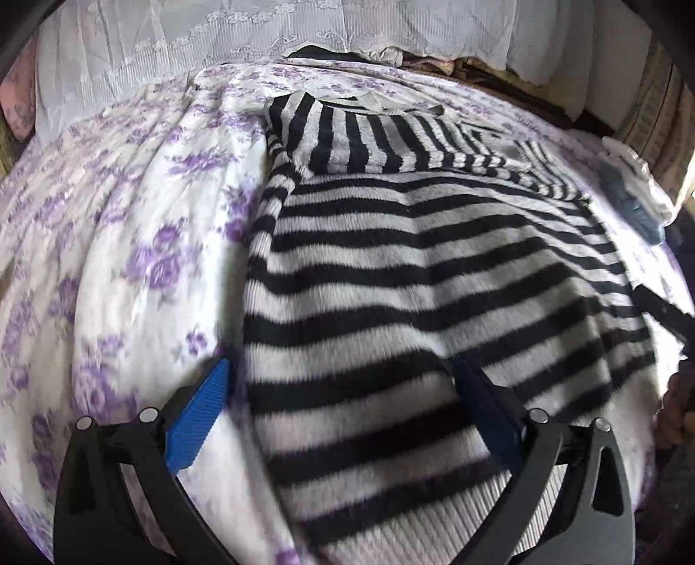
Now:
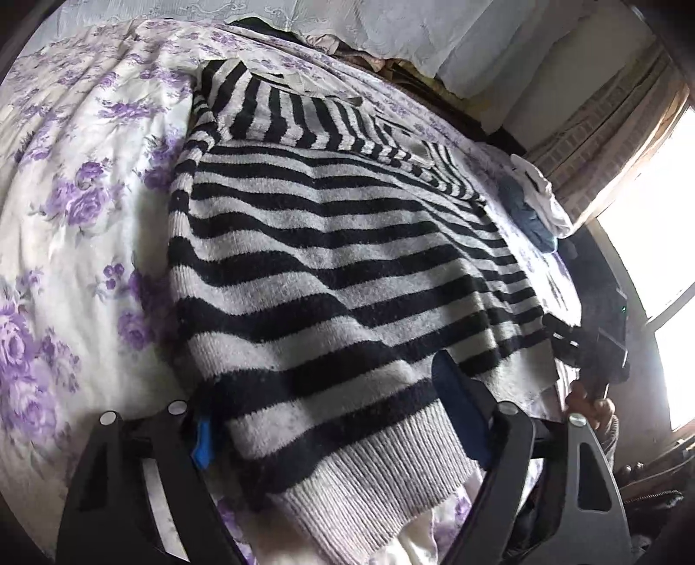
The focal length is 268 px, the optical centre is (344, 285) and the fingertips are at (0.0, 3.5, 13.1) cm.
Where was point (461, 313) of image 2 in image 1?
[574, 344]
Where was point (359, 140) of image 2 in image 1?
[448, 154]
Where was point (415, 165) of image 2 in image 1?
[512, 170]
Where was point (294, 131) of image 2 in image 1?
[377, 157]
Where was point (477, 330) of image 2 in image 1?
[590, 361]
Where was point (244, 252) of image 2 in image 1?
[331, 306]
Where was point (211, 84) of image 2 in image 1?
[281, 121]
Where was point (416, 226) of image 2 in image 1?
[523, 245]
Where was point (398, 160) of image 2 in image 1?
[494, 168]
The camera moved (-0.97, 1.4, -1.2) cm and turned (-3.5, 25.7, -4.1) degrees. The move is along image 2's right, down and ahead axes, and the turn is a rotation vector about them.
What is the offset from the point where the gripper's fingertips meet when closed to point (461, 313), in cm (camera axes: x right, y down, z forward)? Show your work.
In image 1: (574, 344)
Lens distortion: too large to triangulate
Estimated depth ≈ 17.2 cm
Right of the camera ≈ 8.1 cm
Down from the camera ≈ 2.0 cm
From the fingertips = (right, down, depth) - fingertips = (8.1, 2.0, 17.2) - (0.0, 3.5, 13.1) = (8.1, -1.5, 4.1) cm
Between the fingers? no
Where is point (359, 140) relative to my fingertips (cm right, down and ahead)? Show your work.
In image 1: (448, 154)
Lens distortion: too large to triangulate
Estimated depth ≈ 23.0 cm
Right of the camera ≈ 1.5 cm
Down from the camera ≈ -13.9 cm
From the fingertips = (right, down, depth) - fingertips = (1.5, -13.9, 23.0) - (0.0, 3.5, 13.1) = (1.5, -17.4, 9.9) cm
Between the fingers? no
